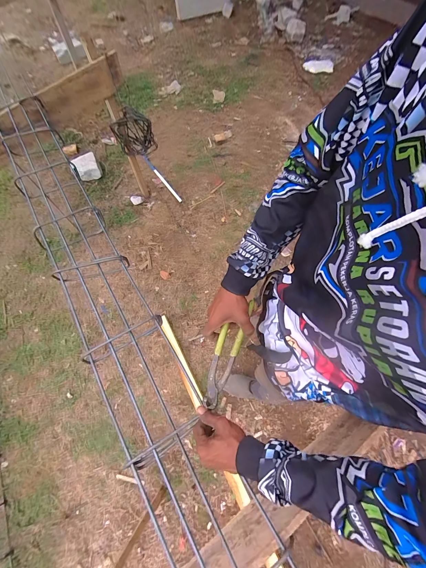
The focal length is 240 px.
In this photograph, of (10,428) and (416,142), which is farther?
(10,428)

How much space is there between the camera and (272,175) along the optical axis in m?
1.809

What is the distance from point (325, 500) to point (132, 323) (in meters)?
1.251

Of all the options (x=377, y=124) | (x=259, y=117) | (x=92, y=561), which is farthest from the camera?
(x=259, y=117)

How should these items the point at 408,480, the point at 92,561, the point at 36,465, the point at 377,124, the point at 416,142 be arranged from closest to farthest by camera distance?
1. the point at 416,142
2. the point at 377,124
3. the point at 408,480
4. the point at 92,561
5. the point at 36,465

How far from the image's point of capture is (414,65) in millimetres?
202

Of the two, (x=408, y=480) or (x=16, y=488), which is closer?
(x=408, y=480)

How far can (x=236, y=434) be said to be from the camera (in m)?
0.407

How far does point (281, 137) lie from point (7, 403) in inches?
98.39

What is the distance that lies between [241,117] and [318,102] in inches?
25.41

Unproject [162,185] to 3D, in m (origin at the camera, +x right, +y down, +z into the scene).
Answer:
(-0.384, -0.749, 1.825)

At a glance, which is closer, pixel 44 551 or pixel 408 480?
pixel 408 480

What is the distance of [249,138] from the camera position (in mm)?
1950

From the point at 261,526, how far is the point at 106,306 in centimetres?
130.7

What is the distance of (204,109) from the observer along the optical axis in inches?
83.77

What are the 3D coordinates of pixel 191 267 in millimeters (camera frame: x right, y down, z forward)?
(-137, -107, 1539)

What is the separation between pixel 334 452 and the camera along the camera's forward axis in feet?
1.565

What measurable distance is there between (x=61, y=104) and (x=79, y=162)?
2.739ft

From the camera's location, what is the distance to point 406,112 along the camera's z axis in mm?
204

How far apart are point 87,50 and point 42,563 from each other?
2118mm

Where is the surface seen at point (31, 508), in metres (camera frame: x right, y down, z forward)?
(-0.812, 1.003, 1.079)

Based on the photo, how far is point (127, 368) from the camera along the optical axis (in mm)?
1309

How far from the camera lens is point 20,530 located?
3.460 ft
